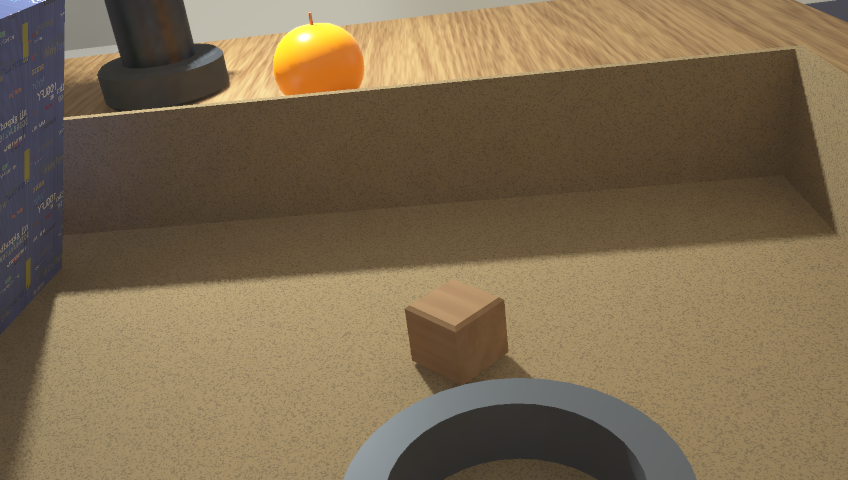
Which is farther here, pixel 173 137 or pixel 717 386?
pixel 173 137

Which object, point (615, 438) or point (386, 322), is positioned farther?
point (386, 322)

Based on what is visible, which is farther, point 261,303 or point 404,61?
point 404,61

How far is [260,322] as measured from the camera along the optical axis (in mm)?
374

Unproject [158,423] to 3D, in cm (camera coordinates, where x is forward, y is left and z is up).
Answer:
(31.5, 10.5, -7.2)

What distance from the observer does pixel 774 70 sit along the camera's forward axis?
0.43 metres

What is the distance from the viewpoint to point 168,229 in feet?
1.58

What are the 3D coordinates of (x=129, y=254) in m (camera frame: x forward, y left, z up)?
(0.457, 0.168, -0.008)

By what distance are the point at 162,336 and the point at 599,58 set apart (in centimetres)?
49.1

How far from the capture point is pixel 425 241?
429 mm

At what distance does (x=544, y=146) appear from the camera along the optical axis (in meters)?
0.45

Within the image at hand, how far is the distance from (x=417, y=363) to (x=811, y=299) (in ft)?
0.56

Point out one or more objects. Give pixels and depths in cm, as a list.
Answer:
- block (457, 331): 30.2 cm

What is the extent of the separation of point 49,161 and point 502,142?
23.9 cm

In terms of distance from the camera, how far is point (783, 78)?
428mm

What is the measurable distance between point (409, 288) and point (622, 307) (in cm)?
10.1

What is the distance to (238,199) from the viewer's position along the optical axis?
0.47m

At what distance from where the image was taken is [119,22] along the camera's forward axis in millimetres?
718
